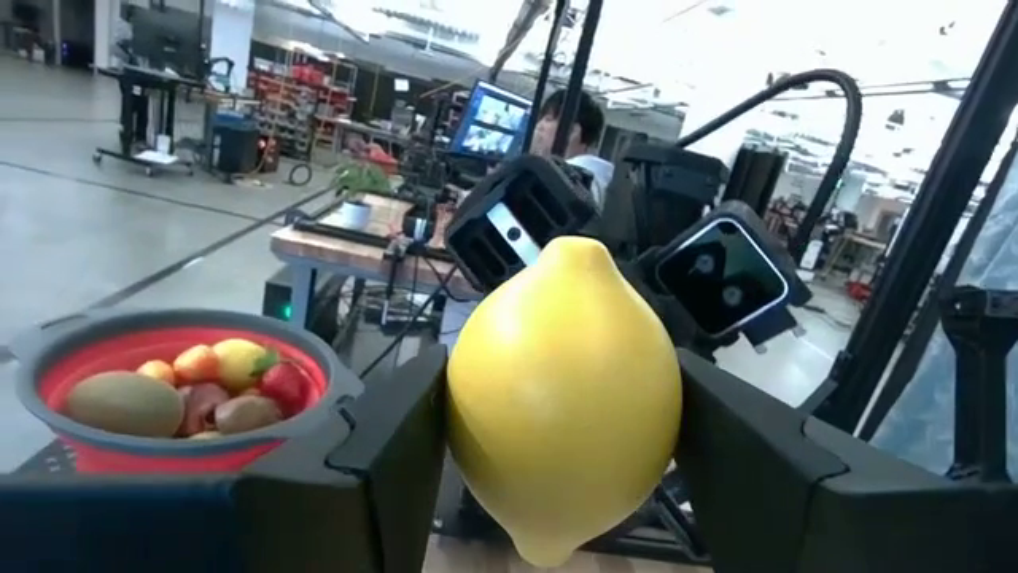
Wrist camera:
Measured across, the yellow toy lemon at (563,365) comes to 4.3 cm.
